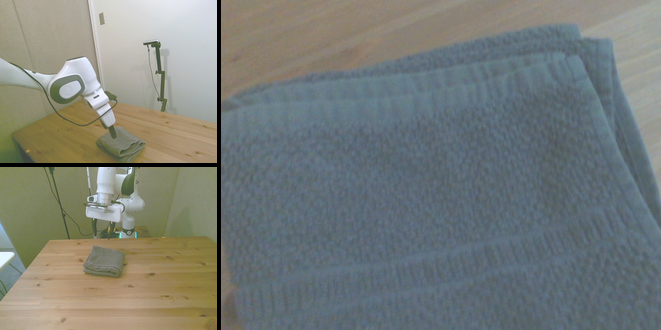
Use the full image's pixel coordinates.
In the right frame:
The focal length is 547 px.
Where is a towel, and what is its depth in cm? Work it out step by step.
Pixel: (438, 194)
Edge pixels: (228, 259), (653, 177)
Span in the image = √((653 - 228)² + (259 - 177)²) = 433 px
Real span ≈ 21.6 cm
Depth = focal length × real span / span in the image = 547 × 21.6 / 433 = 27.3 cm
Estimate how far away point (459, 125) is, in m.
0.281
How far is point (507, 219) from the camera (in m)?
0.271
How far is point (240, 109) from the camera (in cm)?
27.3
